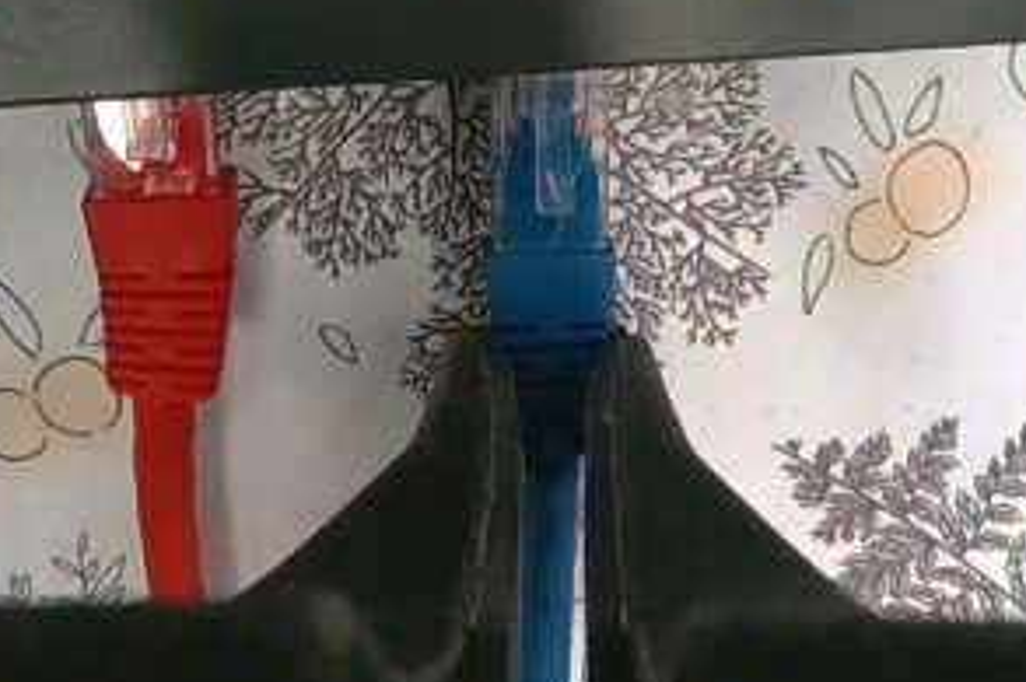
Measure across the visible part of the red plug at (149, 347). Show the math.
Physical size: about 1.1 cm
Opposite edges: (106, 347), (225, 347)
Size in the image = 225 - 106 = 119 px
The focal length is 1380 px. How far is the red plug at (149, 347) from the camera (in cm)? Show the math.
Depth = focal length * physical size / size in the image = 1380 * 1.1 / 119 = 12.8 cm
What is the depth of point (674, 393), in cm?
15.8
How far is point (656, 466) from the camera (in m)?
0.103
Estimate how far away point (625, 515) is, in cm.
9.3
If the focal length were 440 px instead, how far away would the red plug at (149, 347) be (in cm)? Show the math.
Depth = focal length * physical size / size in the image = 440 * 1.1 / 119 = 4.1 cm
